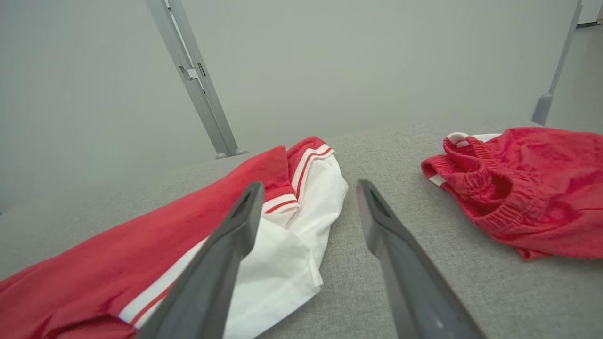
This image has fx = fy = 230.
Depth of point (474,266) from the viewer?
17.1 cm
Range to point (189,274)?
6.3 cm
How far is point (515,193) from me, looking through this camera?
15.9 cm
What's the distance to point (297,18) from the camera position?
54.8 cm
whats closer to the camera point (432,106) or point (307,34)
point (307,34)
